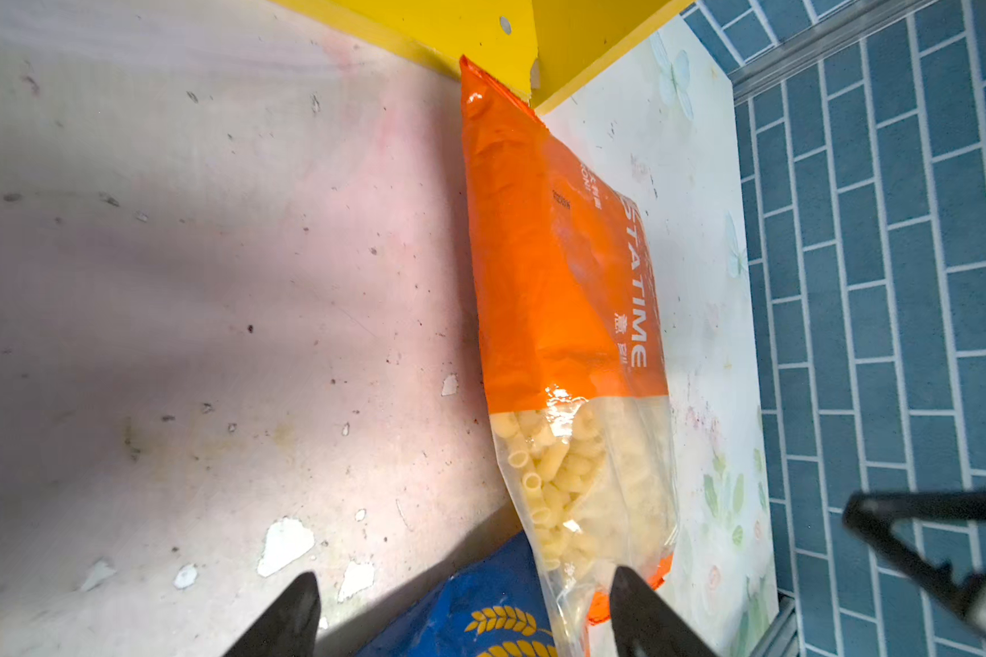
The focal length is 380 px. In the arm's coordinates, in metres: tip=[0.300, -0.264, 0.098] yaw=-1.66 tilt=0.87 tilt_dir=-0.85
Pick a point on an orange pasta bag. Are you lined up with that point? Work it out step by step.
Orange pasta bag: at (562, 262)
Going straight down, the gripper lands at: (324, 515)
Error right in the picture ≈ 0.072 m
Error up in the picture ≈ 0.100 m
Picture right, in the arm's axes = (cos(yaw), sin(yaw)) = (cos(-1.66), sin(-1.66)) = (-0.089, -0.996)
Picture up, in the arm's axes = (-sin(yaw), cos(yaw)) = (0.996, -0.089)
Move = error right · picture right + error up · picture up = 0.072 · (-0.089, -0.996) + 0.100 · (0.996, -0.089) = (0.093, -0.081) m
Goal = tip + move = (0.300, -0.264) + (0.093, -0.081) = (0.393, -0.345) m
Distance to move = √(0.093² + (-0.081)²) = 0.123 m
Lined up (within 0.02 m)? 0.123 ≥ 0.02, so no
